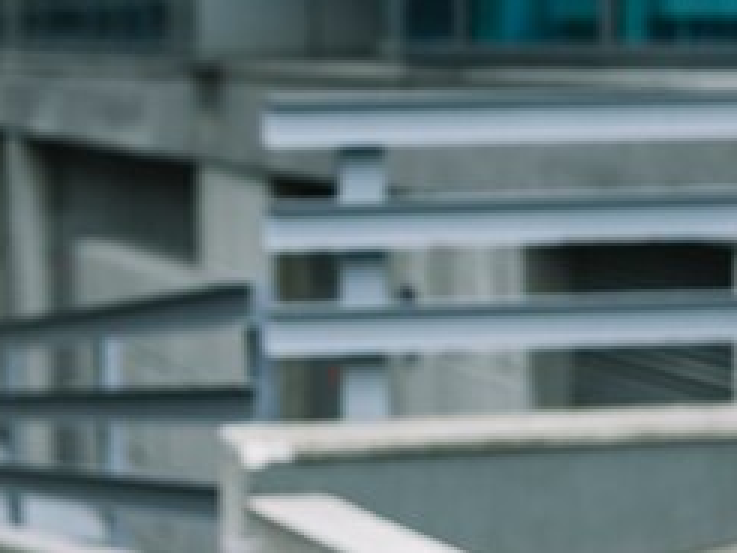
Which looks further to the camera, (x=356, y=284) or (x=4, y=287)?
(x=4, y=287)

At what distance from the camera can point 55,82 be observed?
2065 cm

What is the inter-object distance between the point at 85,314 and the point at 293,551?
9.02 feet

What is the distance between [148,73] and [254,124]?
3.61 metres

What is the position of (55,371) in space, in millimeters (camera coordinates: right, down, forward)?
(-2700, 818, 21975)

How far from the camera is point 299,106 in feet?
25.1

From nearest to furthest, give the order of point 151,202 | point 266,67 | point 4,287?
point 266,67, point 151,202, point 4,287

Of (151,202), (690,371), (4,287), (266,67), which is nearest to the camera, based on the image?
(690,371)

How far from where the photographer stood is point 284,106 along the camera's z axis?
766 centimetres

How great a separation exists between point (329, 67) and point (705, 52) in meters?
3.72

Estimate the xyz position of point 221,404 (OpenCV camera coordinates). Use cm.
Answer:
(-50, 43, 865)

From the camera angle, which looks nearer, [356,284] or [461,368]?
[356,284]

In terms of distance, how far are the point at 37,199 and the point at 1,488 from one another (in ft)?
38.3

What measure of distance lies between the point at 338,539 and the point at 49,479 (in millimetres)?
3632

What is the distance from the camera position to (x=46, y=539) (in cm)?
966

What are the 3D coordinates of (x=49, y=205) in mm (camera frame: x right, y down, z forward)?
(-2812, -622, 22400)

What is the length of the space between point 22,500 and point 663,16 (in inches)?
166

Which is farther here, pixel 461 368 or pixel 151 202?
pixel 151 202

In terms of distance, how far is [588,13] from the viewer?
11.4 metres

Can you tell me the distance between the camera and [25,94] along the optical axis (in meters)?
21.9

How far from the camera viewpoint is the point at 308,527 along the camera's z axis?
703cm

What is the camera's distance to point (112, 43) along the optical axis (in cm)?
1992

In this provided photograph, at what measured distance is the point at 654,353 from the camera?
1045cm
